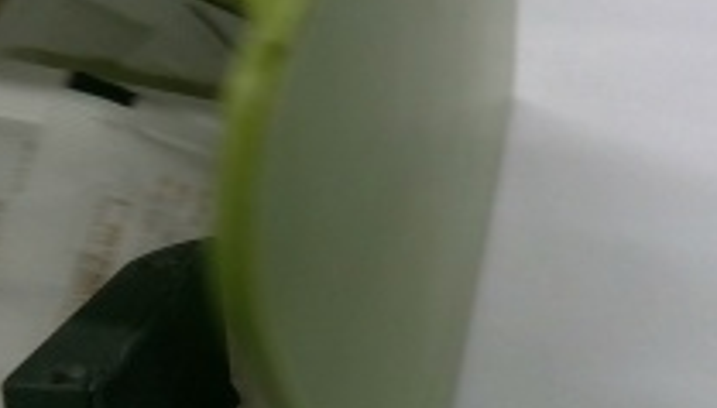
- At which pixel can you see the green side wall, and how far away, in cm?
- (368,169), 6.8 centimetres
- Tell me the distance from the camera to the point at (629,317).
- It's roughly 16.6 centimetres from the lens.
